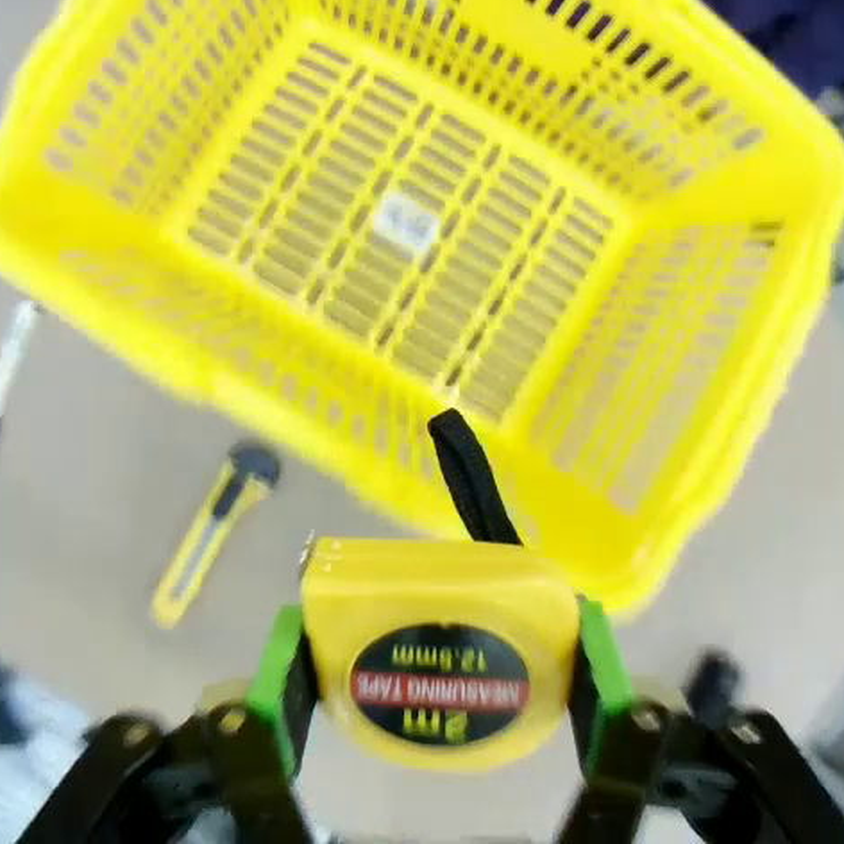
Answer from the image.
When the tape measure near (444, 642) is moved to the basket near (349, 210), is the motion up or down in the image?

up

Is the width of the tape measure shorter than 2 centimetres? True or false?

false

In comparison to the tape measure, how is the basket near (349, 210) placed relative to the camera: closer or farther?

farther

